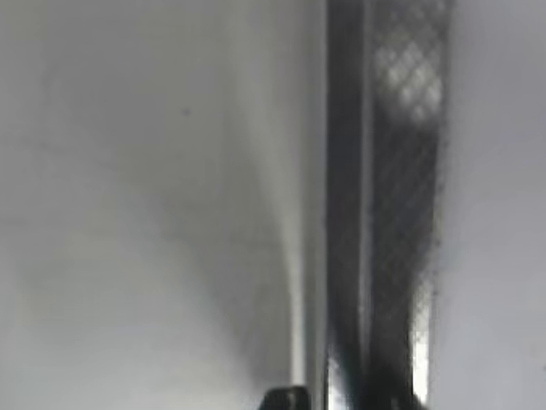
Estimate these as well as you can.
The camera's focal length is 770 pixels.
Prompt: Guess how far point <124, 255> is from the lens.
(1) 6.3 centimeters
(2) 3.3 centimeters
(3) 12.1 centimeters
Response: (3)

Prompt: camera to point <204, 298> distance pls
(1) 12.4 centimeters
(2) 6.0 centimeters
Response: (1)

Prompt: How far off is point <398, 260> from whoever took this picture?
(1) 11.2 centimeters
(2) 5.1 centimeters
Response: (1)

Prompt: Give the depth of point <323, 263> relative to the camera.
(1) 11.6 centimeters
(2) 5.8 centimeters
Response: (1)

